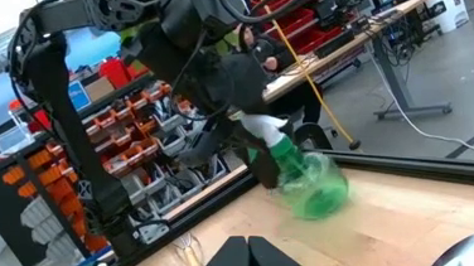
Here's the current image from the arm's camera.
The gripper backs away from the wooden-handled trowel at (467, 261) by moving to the left.
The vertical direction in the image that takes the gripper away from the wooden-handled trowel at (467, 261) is up.
